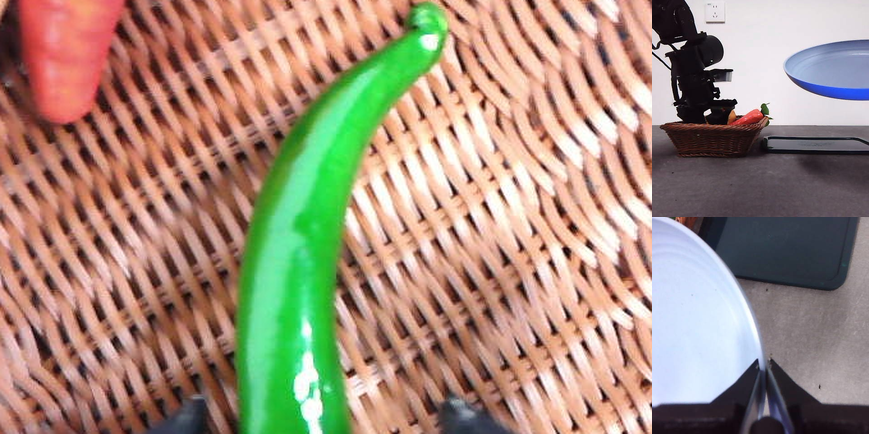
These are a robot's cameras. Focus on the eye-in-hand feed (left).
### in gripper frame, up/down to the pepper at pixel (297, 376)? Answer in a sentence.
The tool-frame vertical offset from the gripper line to the pepper at pixel (297, 376) comes out to 1.2 cm up.

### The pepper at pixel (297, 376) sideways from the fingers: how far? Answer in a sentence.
Lining my fingers up with the pepper at pixel (297, 376) takes a sideways move of 0.6 cm left.

